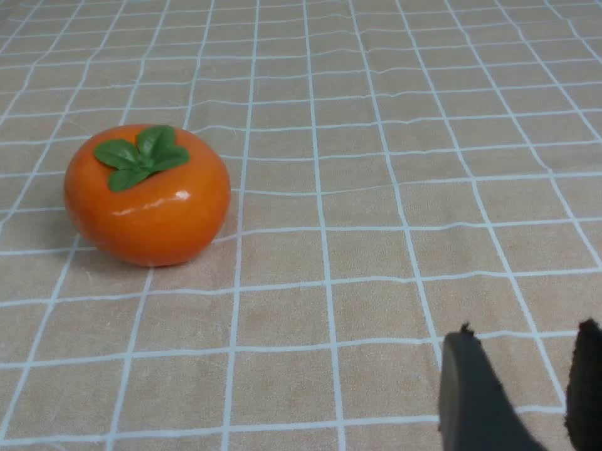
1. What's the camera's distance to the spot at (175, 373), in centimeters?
25.8 cm
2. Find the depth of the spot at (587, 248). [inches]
11.9 in
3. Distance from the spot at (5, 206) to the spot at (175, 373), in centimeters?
18.3 cm
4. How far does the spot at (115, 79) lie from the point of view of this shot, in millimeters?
488 mm
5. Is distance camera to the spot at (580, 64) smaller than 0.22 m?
no
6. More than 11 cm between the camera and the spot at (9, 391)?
yes
